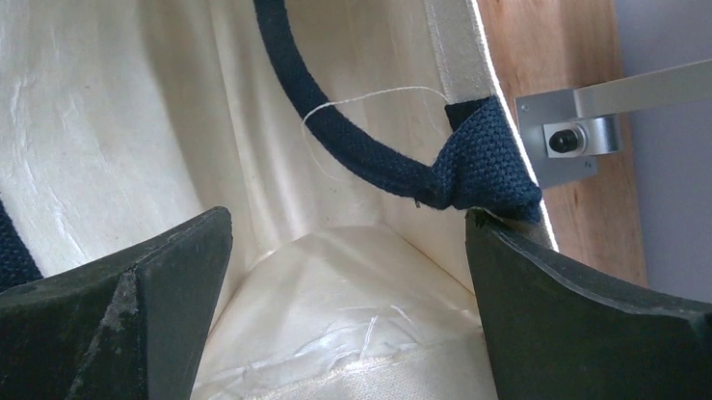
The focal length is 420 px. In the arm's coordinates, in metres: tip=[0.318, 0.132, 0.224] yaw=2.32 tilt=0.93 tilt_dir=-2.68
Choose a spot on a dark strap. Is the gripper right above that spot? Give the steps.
Dark strap: pixel (475, 177)
Going straight down, the gripper lands at: (266, 191)
Gap right in the picture: about 0.024 m
Gap up in the picture: about 0.015 m
Picture right, in the arm's axes = (cos(yaw), sin(yaw)) = (cos(2.32), sin(2.32)) = (-0.681, 0.732)
Picture up, in the arm's axes = (-sin(yaw), cos(yaw)) = (-0.732, -0.681)
Move = gap right * picture right + gap up * picture up = 0.024 * (-0.681, 0.732) + 0.015 * (-0.732, -0.681) = (-0.027, 0.007) m
Goal = tip + move = (0.318, 0.132) + (-0.027, 0.007) = (0.291, 0.139) m
Distance to move = sqrt((-0.027)^2 + 0.007^2) = 0.028 m
Lined up (within 0.02 m)? 0.028 >= 0.02, so no
